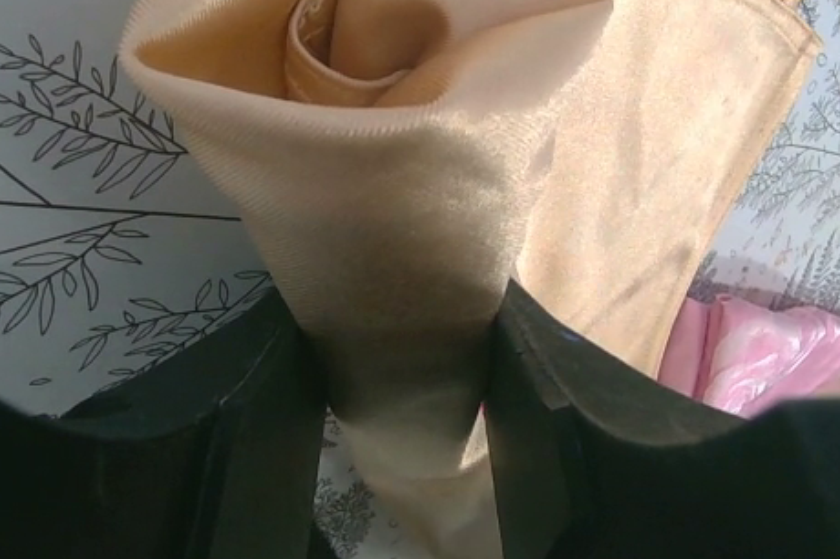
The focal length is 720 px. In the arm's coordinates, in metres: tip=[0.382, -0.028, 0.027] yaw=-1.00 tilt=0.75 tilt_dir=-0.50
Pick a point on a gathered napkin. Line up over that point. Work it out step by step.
Gathered napkin: at (461, 70)
Where the gripper would land: (367, 248)
Error right in the image ≈ -0.011 m (measured in the arm's xy plane; from this camera angle, the point appears right of the landing spot)
Error up in the image ≈ 0.056 m
Image right, in the arm's axes = (cos(yaw), sin(yaw)) = (cos(-1.00), sin(-1.00)) = (0.540, -0.841)
Image up, in the arm's axes = (-sin(yaw), cos(yaw)) = (0.841, 0.540)
Move = error right × image right + error up × image up = -0.011 × (0.540, -0.841) + 0.056 × (0.841, 0.540) = (0.041, 0.039) m
Target = tip + move = (0.382, -0.028) + (0.041, 0.039) = (0.423, 0.011) m
Distance to move = √(0.041² + 0.039²) = 0.057 m
Lined up already (within 0.02 m)? 0.057 ≥ 0.02, so no
